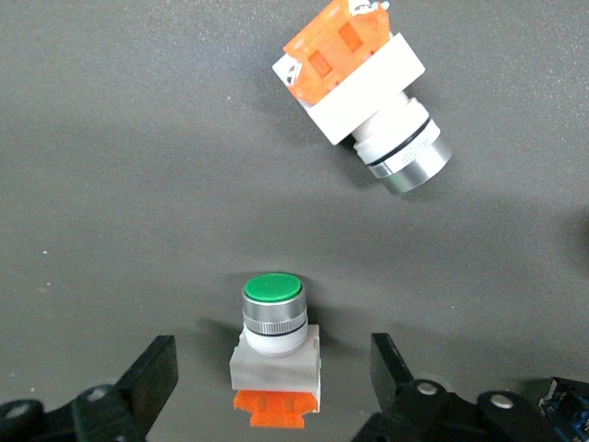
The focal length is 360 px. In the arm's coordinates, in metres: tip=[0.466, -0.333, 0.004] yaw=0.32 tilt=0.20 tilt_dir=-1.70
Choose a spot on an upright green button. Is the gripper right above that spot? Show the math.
Upright green button: pixel (275, 350)
Where the gripper would land: (274, 359)
Offset right in the image ~ 0.003 m
Offset up in the image ~ 0.016 m
Image right, in the arm's axes = (cos(yaw), sin(yaw)) = (cos(0.32), sin(0.32)) = (0.949, 0.315)
Image up, in the arm's axes = (-sin(yaw), cos(yaw)) = (-0.315, 0.949)
Move = offset right * image right + offset up * image up = 0.003 * (0.949, 0.315) + 0.016 * (-0.315, 0.949) = (-0.002, 0.016) m
New position = tip + move = (0.466, -0.333) + (-0.002, 0.016) = (0.464, -0.317) m
Distance to move = sqrt((-0.002)**2 + 0.016**2) = 0.016 m
Lined up (within 0.02 m)? 0.016 < 0.02, so yes
